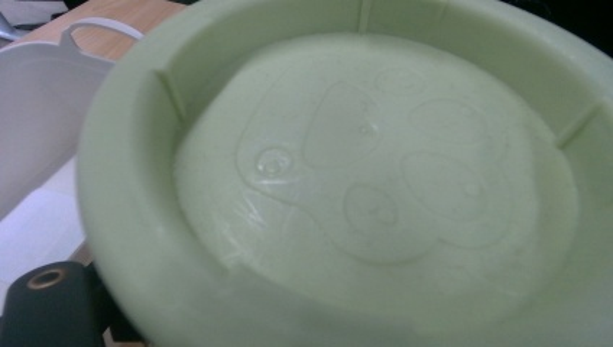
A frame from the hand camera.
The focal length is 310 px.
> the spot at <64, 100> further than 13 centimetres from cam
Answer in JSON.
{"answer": true}
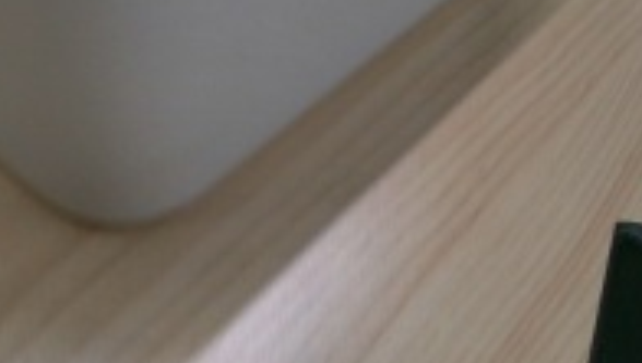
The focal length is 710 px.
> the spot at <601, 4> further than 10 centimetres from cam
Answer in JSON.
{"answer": true}
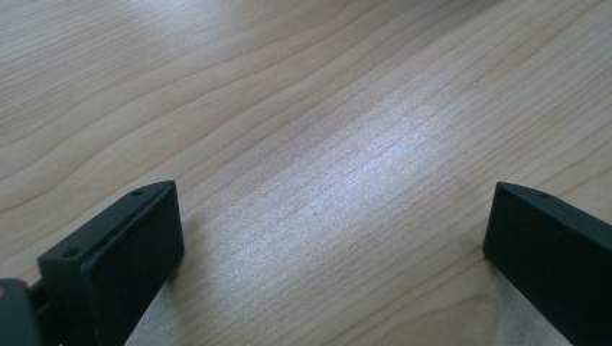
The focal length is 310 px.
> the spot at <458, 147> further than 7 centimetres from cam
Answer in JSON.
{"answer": true}
